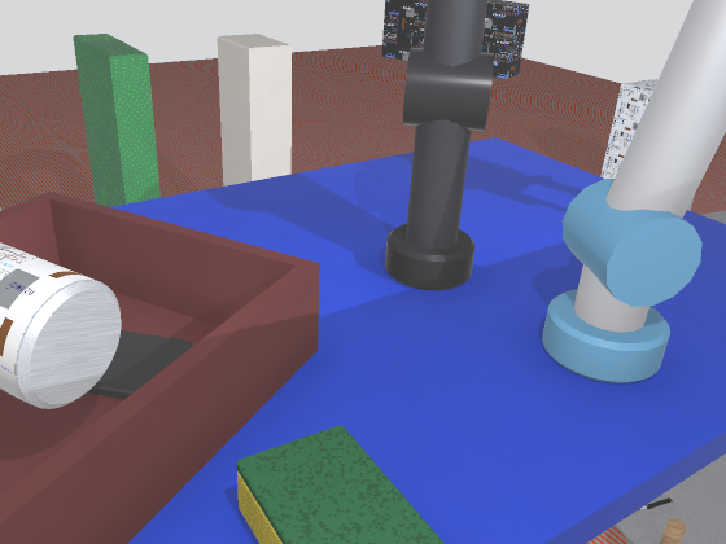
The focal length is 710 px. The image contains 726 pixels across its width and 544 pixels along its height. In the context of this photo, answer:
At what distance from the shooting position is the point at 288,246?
2.309 feet

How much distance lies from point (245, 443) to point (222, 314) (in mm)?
137

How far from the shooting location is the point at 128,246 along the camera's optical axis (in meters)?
0.570

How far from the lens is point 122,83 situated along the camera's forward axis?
155.3 centimetres

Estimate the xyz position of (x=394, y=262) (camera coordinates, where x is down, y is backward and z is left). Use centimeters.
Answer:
(-0.9, -64.2, -2.8)

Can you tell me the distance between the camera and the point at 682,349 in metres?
0.575

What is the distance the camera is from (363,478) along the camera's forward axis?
0.376 meters

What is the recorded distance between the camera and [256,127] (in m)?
1.936

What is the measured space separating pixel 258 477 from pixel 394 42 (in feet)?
2.600

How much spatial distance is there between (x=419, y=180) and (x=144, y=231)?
0.231m

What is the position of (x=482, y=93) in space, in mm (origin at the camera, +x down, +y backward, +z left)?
(-139, -563, -94)

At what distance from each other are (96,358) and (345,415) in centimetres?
16.6

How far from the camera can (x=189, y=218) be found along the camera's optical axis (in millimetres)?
753

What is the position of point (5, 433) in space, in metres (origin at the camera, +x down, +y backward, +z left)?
(0.100, -0.439, 0.222)

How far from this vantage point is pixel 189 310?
56.9 centimetres

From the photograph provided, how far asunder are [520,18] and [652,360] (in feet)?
1.849

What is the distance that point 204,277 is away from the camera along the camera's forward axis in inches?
21.57
